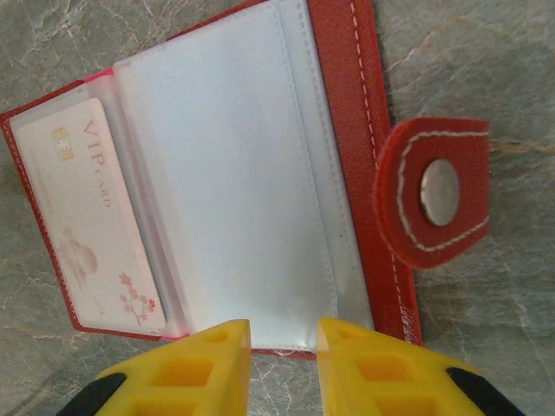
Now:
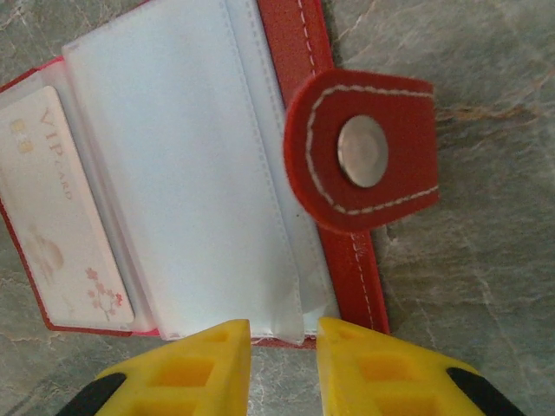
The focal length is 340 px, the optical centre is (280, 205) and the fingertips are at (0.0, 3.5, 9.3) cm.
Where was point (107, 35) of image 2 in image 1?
[161, 54]
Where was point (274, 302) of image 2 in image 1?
[310, 316]
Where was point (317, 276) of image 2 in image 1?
[356, 295]
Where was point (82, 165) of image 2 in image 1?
[124, 175]
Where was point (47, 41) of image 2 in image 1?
[92, 53]
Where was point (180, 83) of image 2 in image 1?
[229, 103]
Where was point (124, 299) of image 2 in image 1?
[157, 305]
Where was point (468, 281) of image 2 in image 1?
[506, 304]
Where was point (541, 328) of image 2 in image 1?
out of view
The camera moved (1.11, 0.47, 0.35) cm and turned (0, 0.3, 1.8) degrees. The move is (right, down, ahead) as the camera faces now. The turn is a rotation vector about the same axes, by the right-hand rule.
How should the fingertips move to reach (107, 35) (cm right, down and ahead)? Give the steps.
Match in image 1: (161, 54)
Lens distortion: small
With the camera's turn undone = (161, 54) rotated by (0, -0.3, -1.8) degrees = (154, 58)
Parallax in x = 154 - 107 = 47 px
Pixels from centre = 154 - 280 = -126 px
Depth = (focal length * move right - pixels from centre * move ahead) / parallax = (340 * 1.11 - (-126) * 0.35) / 47 = (377.4 - (-44.1)) / 47 = 421.5 / 47 = 9.0 cm
Right of the camera = (x - centre x) * depth / focal length = (107 - 280) * 9.0 / 340 = -4.6 cm
Down from the camera = (y - centre y) * depth / focal length = (35 - 205) * 9.0 / 340 = -4.5 cm
From the fingertips = (right, down, depth) - fingertips = (-4.6, -4.5, 9.0) - (0.0, 3.5, 9.3) = (-4.6, -8.0, -0.3) cm
Between the fingers? no
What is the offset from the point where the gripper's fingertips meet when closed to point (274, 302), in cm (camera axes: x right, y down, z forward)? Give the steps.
Match in image 1: (310, 316)
Lens distortion: small
With the camera's turn undone = (310, 316) rotated by (0, -0.3, -1.8) degrees = (312, 315)
Parallax in x = 312 - 274 = 38 px
Pixels from centre = 312 - 280 = 32 px
Depth = (focal length * move right - pixels from centre * move ahead) / parallax = (340 * 1.11 - 32 * 0.35) / 38 = (377.4 - 11.2) / 38 = 366.2 / 38 = 9.6 cm
Right of the camera = (x - centre x) * depth / focal length = (274 - 280) * 9.6 / 340 = -0.2 cm
Down from the camera = (y - centre y) * depth / focal length = (302 - 205) * 9.6 / 340 = 2.7 cm
From the fingertips = (right, down, depth) - fingertips = (-0.2, 2.7, 9.6) - (0.0, 3.5, 9.3) = (-0.2, -0.8, 0.3) cm
Between the fingers? maybe
